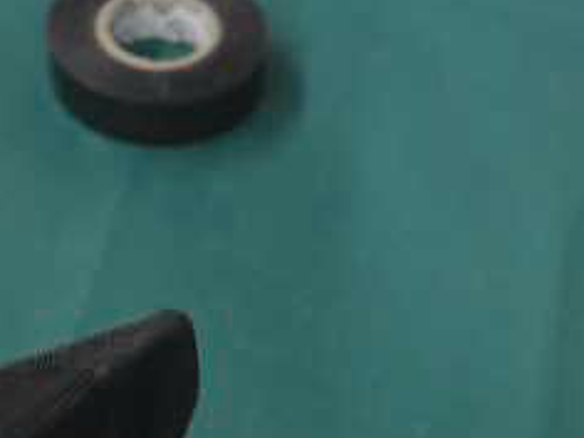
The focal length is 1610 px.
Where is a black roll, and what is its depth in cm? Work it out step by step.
Pixel: (154, 40)
Endpoints: (50, 51), (266, 51)
Span in the image = 266 - 50 = 216 px
True span ~ 6.3 cm
Distance = focal length * true span / span in the image = 1610 * 6.3 / 216 = 47.0 cm
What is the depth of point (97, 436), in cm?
12.7
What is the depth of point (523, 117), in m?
0.512
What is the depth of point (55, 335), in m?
0.426
